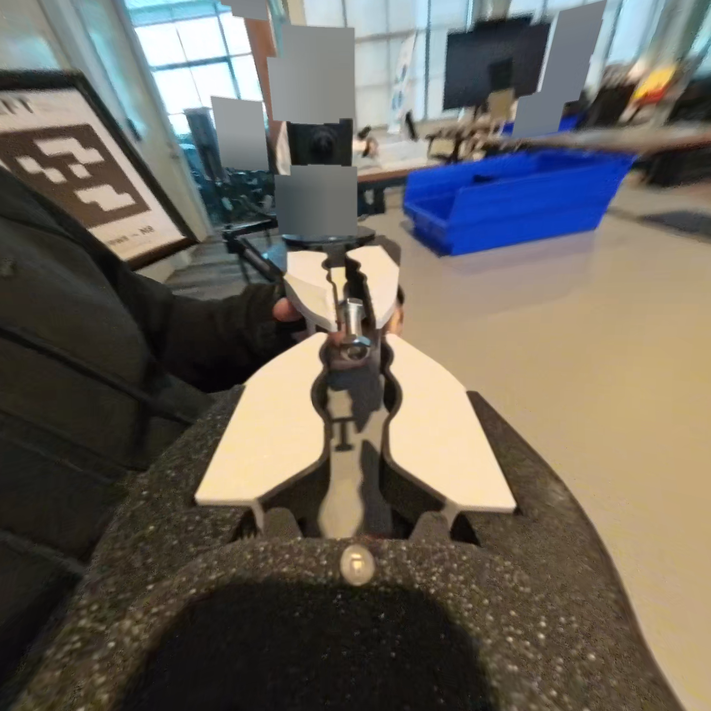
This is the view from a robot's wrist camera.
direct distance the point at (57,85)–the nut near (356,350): 29.2 inches
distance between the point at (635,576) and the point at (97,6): 173.7 inches
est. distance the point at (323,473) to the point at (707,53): 293.6 inches
